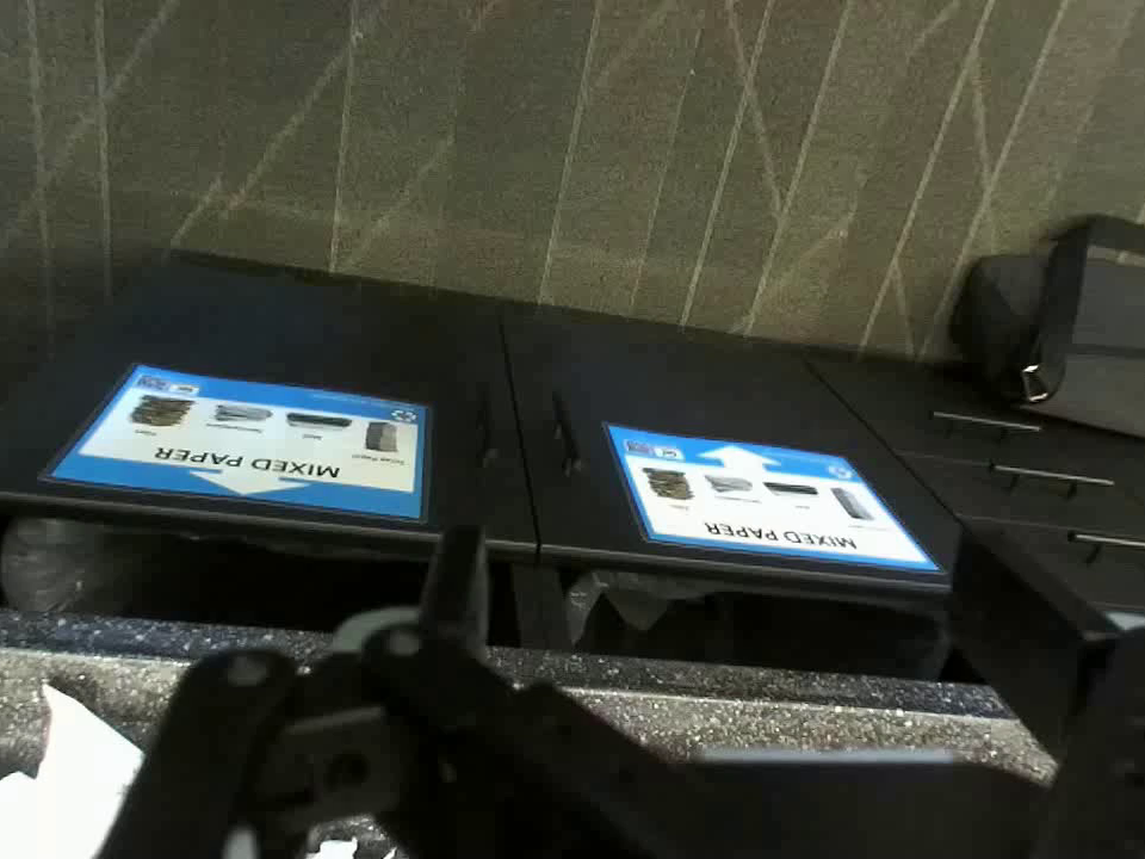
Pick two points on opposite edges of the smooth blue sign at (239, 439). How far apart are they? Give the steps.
Real size ~ 28.6 cm
Edge pixels: (92, 421), (426, 463)
Size in the image = sqrt((426 - 92)**2 + (463 - 421)**2) = 337 px
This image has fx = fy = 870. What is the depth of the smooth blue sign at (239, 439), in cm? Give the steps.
Depth = focal length * real size / size in the image = 870 * 28.6 / 337 = 73.8 cm
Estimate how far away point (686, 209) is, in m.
1.31
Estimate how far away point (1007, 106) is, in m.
1.29
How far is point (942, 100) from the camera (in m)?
1.28
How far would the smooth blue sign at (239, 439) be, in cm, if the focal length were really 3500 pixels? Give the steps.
Depth = focal length * real size / size in the image = 3500 * 28.6 / 337 = 297.0 cm
